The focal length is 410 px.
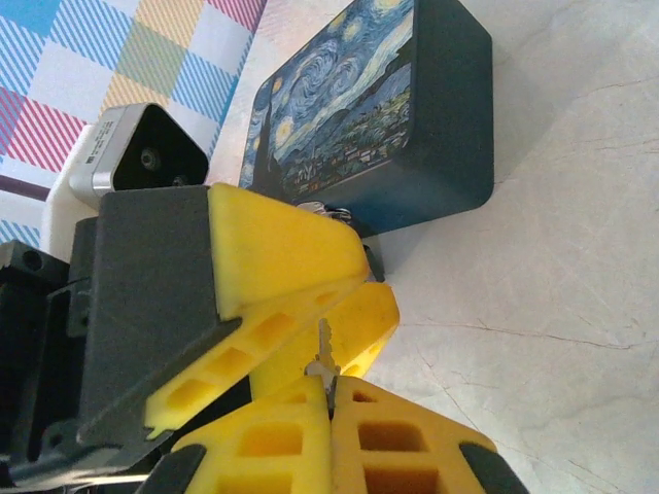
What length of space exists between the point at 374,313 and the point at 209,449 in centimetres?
8.2

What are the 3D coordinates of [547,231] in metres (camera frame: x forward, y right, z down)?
(0.193, 0.107, -0.008)

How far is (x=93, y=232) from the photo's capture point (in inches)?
4.30

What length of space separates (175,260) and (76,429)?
41 mm

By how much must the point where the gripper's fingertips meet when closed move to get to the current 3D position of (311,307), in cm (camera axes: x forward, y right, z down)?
(0.1, -0.5, -2.1)

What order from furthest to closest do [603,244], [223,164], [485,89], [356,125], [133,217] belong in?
[223,164] → [485,89] → [356,125] → [603,244] → [133,217]

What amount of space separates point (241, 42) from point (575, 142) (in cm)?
67.0

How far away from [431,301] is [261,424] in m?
0.180

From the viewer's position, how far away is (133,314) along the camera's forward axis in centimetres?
8.2

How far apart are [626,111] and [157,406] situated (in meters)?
0.218

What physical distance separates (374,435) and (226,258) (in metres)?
0.044

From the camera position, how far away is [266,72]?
55.8 centimetres

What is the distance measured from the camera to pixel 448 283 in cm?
23.0

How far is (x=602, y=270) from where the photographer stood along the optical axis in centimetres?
17.0

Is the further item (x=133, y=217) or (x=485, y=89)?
(x=485, y=89)

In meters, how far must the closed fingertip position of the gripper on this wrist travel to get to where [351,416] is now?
0.022

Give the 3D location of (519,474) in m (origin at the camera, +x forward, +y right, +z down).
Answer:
(0.174, 0.084, 0.098)

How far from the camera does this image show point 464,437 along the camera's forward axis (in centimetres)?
6.4

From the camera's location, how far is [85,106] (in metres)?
0.604

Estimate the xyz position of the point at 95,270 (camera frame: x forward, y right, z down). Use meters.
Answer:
(0.089, -0.051, 0.005)

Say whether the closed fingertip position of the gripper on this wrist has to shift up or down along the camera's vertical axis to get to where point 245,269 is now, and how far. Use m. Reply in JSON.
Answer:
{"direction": "up", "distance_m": 0.031}

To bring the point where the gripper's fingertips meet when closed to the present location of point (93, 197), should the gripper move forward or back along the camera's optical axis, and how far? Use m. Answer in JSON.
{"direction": "forward", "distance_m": 0.055}

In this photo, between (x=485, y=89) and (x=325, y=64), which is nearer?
(x=485, y=89)

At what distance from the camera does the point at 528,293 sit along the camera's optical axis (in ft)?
0.632

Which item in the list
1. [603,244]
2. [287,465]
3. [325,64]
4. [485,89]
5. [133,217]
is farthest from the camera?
[325,64]

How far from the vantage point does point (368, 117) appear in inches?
8.05

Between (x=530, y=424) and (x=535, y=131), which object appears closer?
(x=530, y=424)
